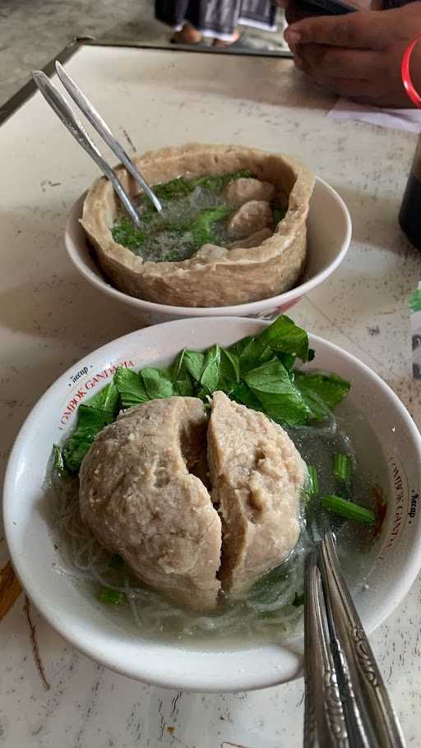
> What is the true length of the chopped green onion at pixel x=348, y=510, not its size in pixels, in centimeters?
2.6 cm
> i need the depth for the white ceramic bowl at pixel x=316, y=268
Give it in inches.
18.7 in
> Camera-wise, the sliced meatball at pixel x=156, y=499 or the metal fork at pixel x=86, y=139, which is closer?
The sliced meatball
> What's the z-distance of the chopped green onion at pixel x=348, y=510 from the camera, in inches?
14.7 in
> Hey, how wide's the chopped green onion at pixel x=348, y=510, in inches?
0.3 in
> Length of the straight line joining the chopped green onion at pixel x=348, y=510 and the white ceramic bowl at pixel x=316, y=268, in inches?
6.1 in
